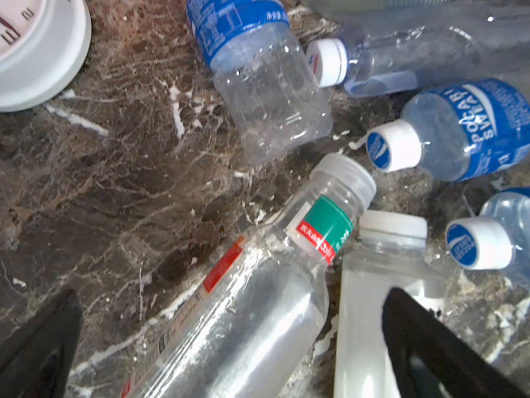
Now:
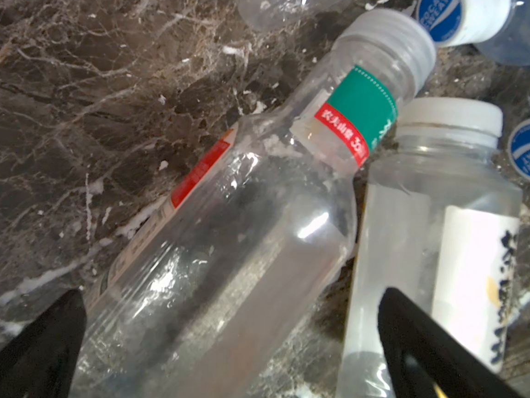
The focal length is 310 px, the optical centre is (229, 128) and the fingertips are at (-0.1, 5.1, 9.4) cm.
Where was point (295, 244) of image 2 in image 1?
[288, 321]
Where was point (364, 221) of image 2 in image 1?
[341, 301]
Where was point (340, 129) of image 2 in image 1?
[313, 238]
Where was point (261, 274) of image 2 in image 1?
[265, 344]
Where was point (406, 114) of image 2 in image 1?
[363, 222]
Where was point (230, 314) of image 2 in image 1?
[244, 378]
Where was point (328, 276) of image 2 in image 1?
[312, 343]
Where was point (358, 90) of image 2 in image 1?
[323, 212]
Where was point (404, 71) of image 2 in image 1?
[354, 197]
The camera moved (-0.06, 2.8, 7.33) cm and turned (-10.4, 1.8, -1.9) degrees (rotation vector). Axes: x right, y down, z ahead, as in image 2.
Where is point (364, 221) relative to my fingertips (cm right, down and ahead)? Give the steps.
Match in image 1: (341, 301)
Lens distortion: small
With the camera's turn undone = (341, 301) rotated by (10.4, -1.8, 1.9) degrees = (317, 235)
Parallax in x = 317 - 364 = -47 px
Pixels from centre = 317 - 229 = 88 px
Depth = (focal length · move right - pixels from centre · move ahead) / parallax = (310 · (-0.06) - 88 · 7.33) / (-47) = (-18.6 - 645.04) / (-47) = -663.64 / (-47) = 14.1 cm
Right of the camera ≈ 6.2 cm
Down from the camera ≈ 4.0 cm
Offset = (right, down, depth) - fingertips = (6.2, 4.0, 14.1) - (-0.1, 5.1, 9.4) = (6.3, -1.1, 4.7) cm
Is that point where the fingertips would close? no
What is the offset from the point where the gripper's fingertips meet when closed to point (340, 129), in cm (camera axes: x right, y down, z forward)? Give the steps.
Match in image 1: (313, 238)
Lens distortion: small, but non-square pixels can throw off triangulation
Estimated depth ≈ 11.7 cm
Right of the camera = (x - centre x) · depth / focal length = (340 - 229) · 11.7 / 310 = 4.2 cm
Down from the camera = (y - centre y) · depth / focal length = (129 - 128) · 11.7 / 310 = 0.0 cm
Offset = (right, down, depth) - fingertips = (4.2, 0.0, 11.7) - (-0.1, 5.1, 9.4) = (4.3, -5.1, 2.3) cm
Is that point where the fingertips would close? no
